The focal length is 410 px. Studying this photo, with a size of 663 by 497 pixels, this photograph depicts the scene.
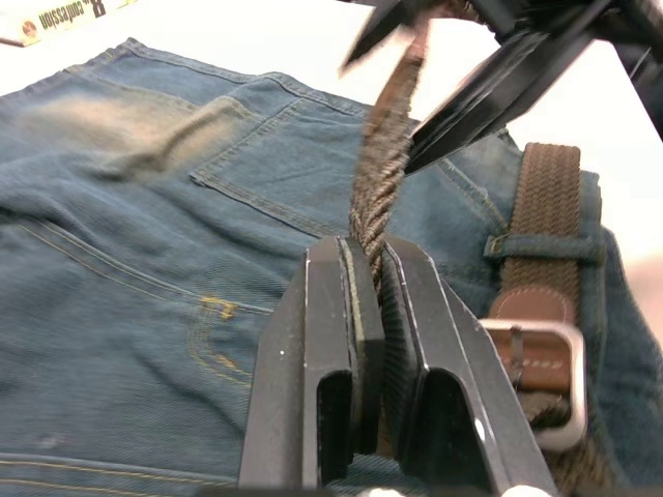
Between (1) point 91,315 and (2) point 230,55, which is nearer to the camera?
(1) point 91,315

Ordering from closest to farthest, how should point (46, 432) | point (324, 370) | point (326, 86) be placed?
point (324, 370)
point (46, 432)
point (326, 86)

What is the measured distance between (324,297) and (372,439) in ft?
0.082

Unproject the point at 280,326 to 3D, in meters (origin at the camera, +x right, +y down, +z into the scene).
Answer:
(-0.008, 0.013, 0.065)

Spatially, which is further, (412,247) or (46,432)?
(46,432)

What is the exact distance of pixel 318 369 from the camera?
5.7 cm

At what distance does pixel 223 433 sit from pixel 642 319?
0.684ft

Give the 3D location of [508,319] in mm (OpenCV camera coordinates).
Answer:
(74, 29, 164)

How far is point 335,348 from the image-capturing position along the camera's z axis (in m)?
0.059

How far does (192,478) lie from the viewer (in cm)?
14.6

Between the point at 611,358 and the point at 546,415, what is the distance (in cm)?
7.5

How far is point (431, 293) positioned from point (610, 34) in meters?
0.121

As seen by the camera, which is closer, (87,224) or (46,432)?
(46,432)

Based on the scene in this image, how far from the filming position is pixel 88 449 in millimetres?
151

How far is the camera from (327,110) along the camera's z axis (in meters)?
0.354

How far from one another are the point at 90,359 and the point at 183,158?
155mm

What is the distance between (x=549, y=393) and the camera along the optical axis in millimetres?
140

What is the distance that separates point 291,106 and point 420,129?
248 mm

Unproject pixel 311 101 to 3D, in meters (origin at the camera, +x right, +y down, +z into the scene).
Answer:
(-0.015, -0.130, 0.360)

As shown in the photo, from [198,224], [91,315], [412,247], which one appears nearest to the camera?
[412,247]

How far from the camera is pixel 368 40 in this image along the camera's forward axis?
142 mm

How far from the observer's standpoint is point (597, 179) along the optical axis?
0.270 meters

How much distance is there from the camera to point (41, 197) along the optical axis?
224 mm
